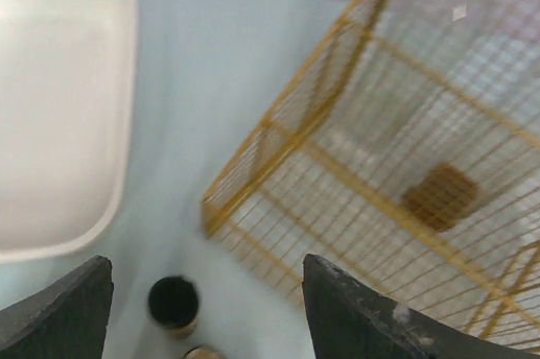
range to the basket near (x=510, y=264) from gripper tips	43.6cm.
